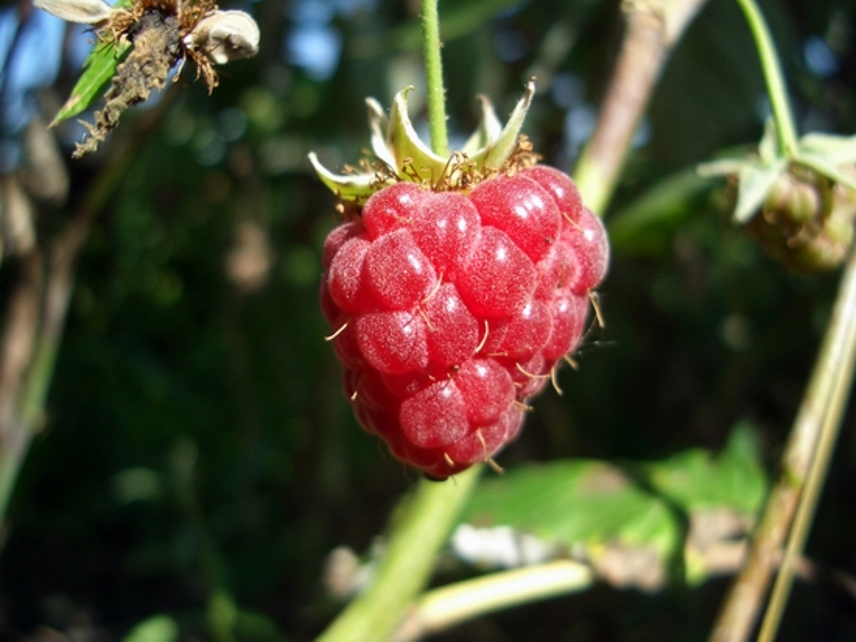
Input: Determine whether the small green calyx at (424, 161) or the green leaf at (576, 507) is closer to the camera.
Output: Looks like the small green calyx.
